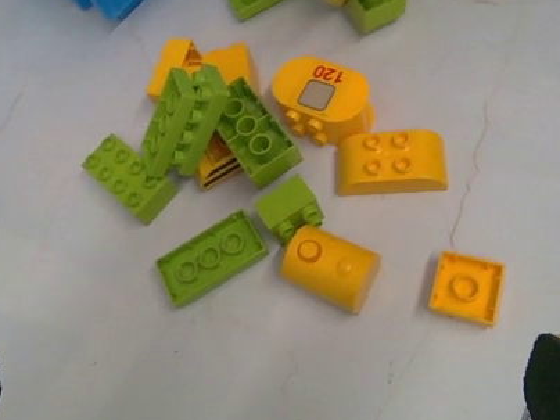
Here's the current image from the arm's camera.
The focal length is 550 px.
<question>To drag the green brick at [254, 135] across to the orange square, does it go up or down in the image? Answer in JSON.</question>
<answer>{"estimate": "down"}</answer>
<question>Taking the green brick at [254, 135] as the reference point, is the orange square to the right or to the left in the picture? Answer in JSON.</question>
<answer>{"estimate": "right"}</answer>
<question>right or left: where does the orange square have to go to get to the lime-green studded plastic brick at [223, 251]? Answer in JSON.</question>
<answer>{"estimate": "left"}</answer>
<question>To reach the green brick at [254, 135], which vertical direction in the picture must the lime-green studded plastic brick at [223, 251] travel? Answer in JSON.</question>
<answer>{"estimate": "up"}</answer>
